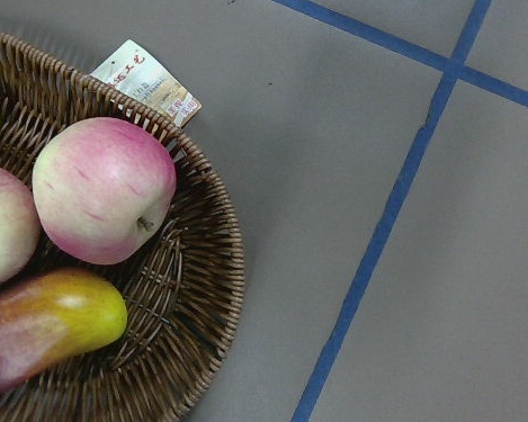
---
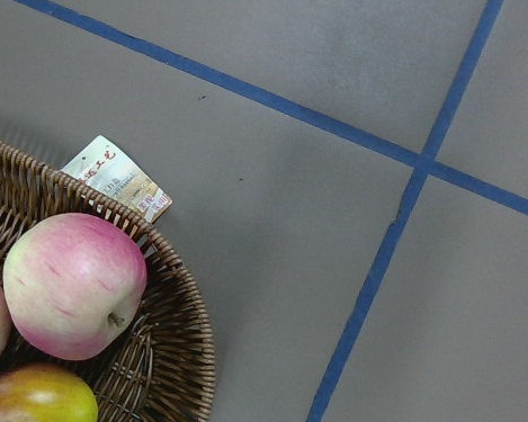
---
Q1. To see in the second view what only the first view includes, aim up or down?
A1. down

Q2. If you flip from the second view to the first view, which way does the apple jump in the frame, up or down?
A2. up

